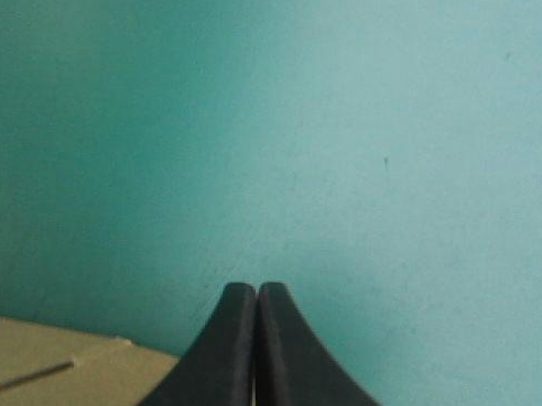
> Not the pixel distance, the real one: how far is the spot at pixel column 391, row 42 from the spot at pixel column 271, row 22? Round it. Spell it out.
Three inches
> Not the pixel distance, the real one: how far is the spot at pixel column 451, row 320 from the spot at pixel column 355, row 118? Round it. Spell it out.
Five inches
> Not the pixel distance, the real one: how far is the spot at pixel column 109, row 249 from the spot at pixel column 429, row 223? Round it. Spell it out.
Seven inches
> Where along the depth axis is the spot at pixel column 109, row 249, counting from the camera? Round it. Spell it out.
Twelve inches
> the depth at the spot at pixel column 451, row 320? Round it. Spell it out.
Eleven inches
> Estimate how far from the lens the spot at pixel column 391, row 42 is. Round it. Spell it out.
Twelve inches
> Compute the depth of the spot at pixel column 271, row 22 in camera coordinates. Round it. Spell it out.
Thirteen inches
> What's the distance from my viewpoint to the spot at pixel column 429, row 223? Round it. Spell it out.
Eleven inches
